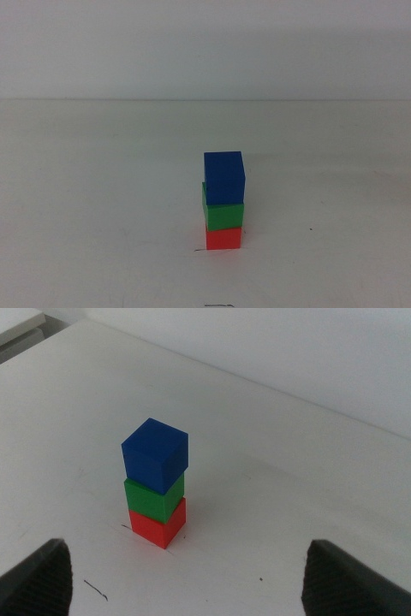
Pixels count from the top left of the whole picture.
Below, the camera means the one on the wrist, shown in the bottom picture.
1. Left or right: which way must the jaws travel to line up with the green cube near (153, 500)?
left
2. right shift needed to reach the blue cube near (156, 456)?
no
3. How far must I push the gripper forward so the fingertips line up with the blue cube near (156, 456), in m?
about 0.253 m
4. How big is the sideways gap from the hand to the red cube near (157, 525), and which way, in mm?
21 mm to the left
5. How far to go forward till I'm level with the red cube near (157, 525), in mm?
about 297 mm
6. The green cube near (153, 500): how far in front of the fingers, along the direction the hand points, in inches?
about 11.0 in
